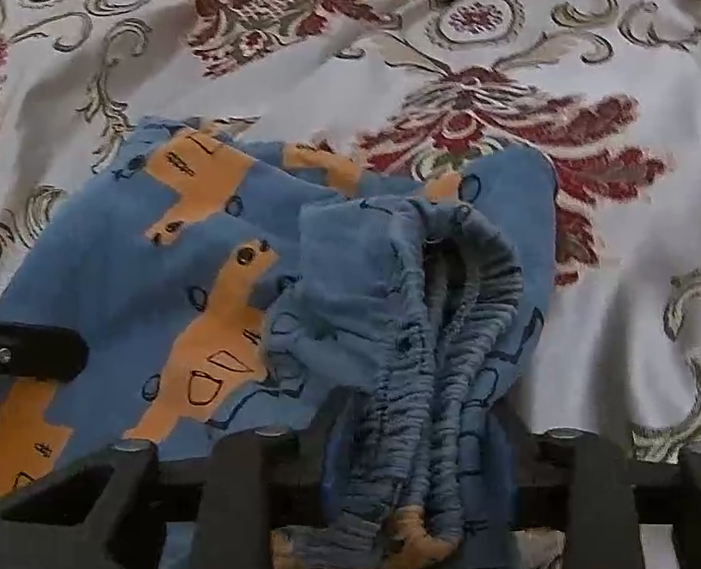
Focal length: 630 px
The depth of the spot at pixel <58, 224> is 24.8 cm.
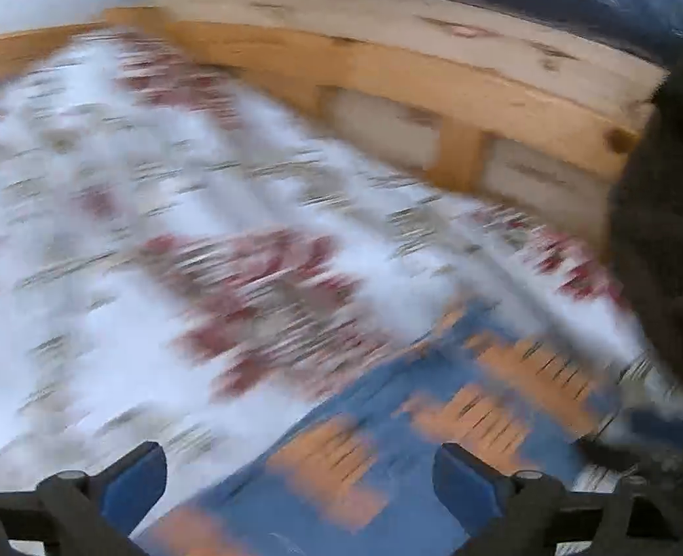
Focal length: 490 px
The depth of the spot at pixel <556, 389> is 29.0 cm.
